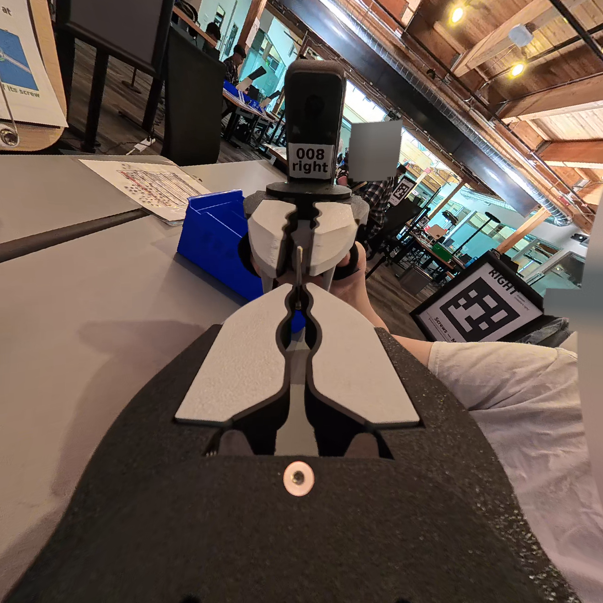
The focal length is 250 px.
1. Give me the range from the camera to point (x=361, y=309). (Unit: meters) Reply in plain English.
0.357 m, roughly.
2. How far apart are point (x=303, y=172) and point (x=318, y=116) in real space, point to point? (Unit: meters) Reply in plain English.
It comes to 0.045 m.
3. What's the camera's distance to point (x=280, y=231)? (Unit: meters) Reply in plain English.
Around 0.138 m.
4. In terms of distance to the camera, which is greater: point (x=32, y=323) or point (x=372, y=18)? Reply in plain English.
Point (x=372, y=18), I'd say.
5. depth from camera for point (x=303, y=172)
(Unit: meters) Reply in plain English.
Somewhere near 0.231 m.
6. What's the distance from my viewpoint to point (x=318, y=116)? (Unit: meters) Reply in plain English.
Looks like 0.195 m.
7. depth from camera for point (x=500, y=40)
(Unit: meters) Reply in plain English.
I'd say 3.307 m.
